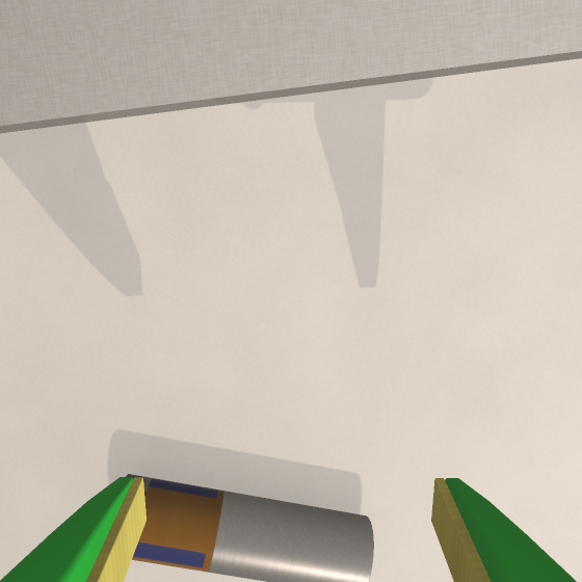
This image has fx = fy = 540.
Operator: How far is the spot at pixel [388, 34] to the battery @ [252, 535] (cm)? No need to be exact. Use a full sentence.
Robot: A straight line from the spot at pixel [388, 34] to the battery @ [252, 535] would be 85 cm long.
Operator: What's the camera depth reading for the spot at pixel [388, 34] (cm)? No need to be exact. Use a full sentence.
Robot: The z-distance from the camera to the spot at pixel [388, 34] is 84 cm.
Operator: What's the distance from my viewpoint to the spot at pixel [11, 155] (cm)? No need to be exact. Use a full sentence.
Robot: The spot at pixel [11, 155] is at a depth of 13 cm.
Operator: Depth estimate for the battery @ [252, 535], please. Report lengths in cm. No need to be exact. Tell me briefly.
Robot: The battery @ [252, 535] is at a depth of 14 cm.
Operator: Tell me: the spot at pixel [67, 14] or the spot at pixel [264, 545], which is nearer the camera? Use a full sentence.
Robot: Of the spot at pixel [67, 14] and the spot at pixel [264, 545], nearest the camera position is the spot at pixel [264, 545].
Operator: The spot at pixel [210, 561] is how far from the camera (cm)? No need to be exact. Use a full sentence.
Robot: In this image, the depth of the spot at pixel [210, 561] is roughly 14 cm.
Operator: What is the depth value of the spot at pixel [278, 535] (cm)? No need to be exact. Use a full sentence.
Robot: Relative to the camera, the spot at pixel [278, 535] sits at a depth of 14 cm.
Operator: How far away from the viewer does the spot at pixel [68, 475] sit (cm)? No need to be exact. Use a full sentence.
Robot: The camera sees the spot at pixel [68, 475] at a depth of 16 cm.
